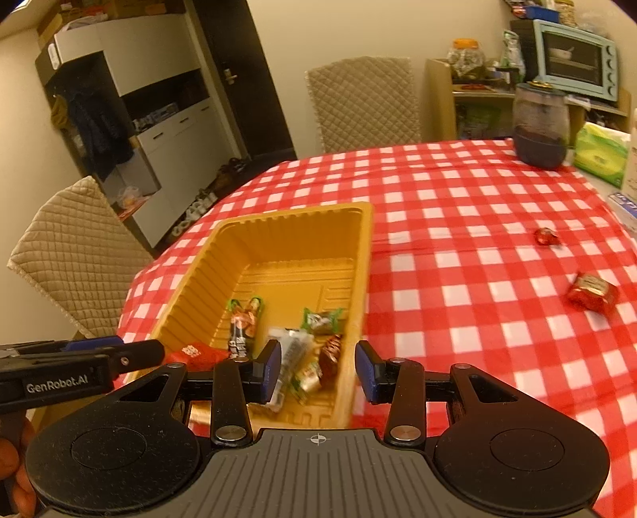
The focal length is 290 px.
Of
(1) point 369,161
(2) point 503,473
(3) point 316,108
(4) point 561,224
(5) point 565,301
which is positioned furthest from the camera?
(3) point 316,108

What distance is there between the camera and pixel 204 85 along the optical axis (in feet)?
8.398

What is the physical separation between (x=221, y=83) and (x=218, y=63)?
0.248 meters

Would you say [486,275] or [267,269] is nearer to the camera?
[486,275]

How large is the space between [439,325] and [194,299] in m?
0.273

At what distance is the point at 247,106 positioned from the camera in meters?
2.845

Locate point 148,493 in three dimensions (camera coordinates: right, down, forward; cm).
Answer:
(-2.9, 3.7, 3.4)

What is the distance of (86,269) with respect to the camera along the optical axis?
2.418ft

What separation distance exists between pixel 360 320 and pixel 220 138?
3.209 metres

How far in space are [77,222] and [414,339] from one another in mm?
1005

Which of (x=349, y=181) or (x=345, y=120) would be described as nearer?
(x=349, y=181)

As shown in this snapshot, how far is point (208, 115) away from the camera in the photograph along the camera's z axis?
2.632m

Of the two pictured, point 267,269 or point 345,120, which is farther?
point 345,120

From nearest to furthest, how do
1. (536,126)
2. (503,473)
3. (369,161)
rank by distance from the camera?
1. (503,473)
2. (536,126)
3. (369,161)

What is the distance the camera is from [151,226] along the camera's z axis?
2028mm

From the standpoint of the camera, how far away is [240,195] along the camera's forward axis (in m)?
0.628

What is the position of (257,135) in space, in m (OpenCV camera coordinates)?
(-0.681, -1.590, 3.079)

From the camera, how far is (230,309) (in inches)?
13.34

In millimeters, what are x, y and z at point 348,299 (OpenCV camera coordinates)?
(36, 27, 334)

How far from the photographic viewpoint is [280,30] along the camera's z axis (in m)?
1.049

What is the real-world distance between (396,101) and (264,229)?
0.985 m

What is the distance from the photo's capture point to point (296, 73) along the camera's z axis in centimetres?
120.3

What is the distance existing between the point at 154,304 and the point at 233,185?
258.8 centimetres
